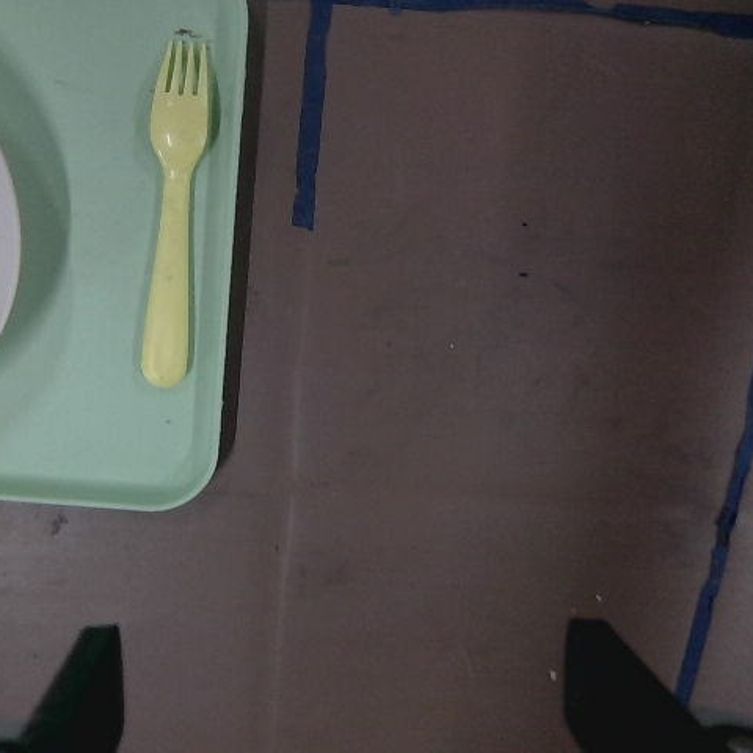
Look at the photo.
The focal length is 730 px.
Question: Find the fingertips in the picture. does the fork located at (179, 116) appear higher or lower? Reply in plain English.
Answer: In the picture, the fork located at (179, 116) appears higher than the fingertips.

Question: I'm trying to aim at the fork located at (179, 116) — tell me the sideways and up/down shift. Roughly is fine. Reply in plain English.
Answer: Needs 2 inches to the left and 6 inches up to point at the fork located at (179, 116).

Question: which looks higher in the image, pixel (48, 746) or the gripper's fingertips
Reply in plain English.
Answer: In the image, the gripper's fingertips appear higher than pixel (48, 746).

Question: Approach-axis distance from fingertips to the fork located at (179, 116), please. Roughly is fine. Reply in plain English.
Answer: Roughly 8 inches ahead of the tips.

